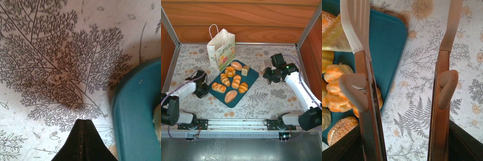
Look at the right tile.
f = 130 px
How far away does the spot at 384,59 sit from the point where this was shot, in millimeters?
~285 millimeters
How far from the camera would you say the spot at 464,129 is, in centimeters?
~26 centimeters
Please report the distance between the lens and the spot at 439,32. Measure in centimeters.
~25 centimeters
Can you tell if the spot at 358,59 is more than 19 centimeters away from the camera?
no
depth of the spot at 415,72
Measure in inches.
~11 inches
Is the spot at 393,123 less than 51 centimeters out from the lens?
yes
